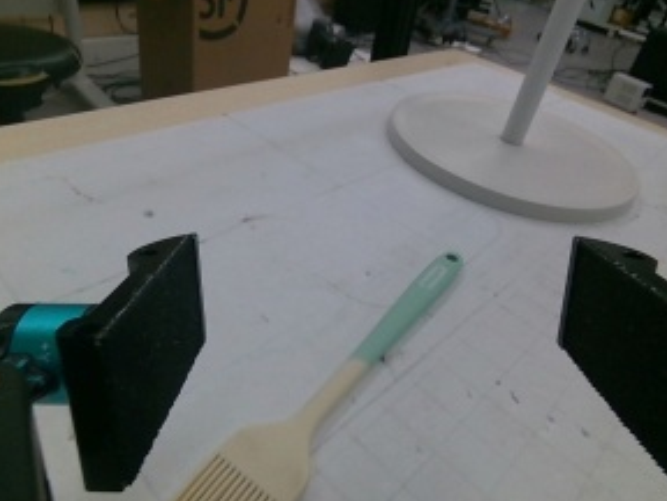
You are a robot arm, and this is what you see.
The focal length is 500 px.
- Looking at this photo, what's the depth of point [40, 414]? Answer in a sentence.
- The distance from the camera to point [40, 414] comes out to 179 mm.
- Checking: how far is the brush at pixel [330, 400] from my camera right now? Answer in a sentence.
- The distance from the camera to the brush at pixel [330, 400] is 204 mm.
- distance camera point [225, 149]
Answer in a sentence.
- Along the camera's viewing axis, point [225, 149] is 359 mm out.
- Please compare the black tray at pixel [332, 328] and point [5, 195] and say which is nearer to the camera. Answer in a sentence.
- This photo doesn't show any black tray.
